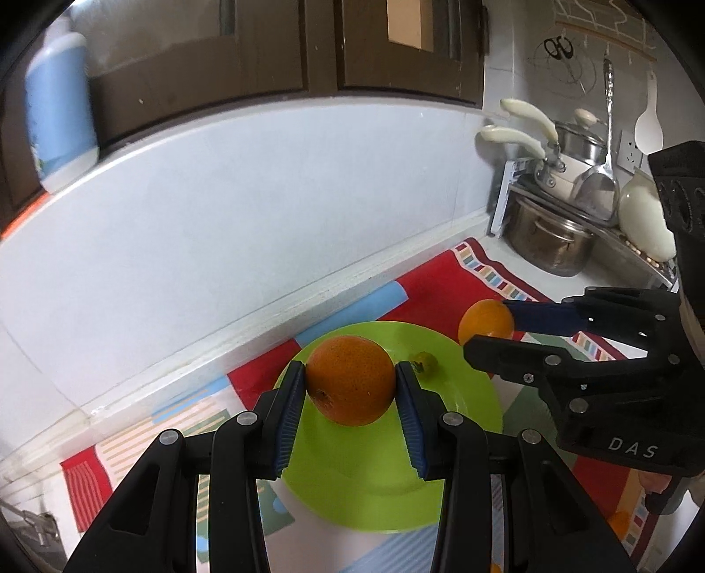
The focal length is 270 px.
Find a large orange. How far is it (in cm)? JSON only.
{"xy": [350, 380], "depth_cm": 9.6}
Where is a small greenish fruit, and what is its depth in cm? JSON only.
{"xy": [424, 362], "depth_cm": 25.2}
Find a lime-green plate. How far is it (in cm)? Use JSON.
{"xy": [476, 397], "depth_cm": 23.2}
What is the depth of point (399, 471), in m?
0.195
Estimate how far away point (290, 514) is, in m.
0.170
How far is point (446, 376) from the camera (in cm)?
25.8
